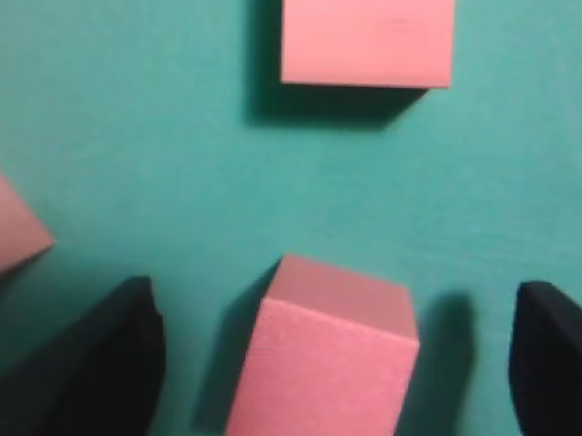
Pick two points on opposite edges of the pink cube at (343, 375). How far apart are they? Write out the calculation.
Actual size ~ 3.0 cm
Edge pixels: (248, 349), (405, 393)
Apparent size = sqrt((405 - 248)**2 + (393 - 349)**2) = 163 px
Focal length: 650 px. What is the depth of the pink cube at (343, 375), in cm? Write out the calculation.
Depth = focal length * actual size / apparent size = 650 * 3.0 / 163 = 12.0 cm
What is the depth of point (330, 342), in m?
0.121
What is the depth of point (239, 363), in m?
0.153
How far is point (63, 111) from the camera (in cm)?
15.1
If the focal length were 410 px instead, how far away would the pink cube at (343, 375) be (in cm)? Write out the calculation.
Depth = focal length * actual size / apparent size = 410 * 3.0 / 163 = 7.5 cm
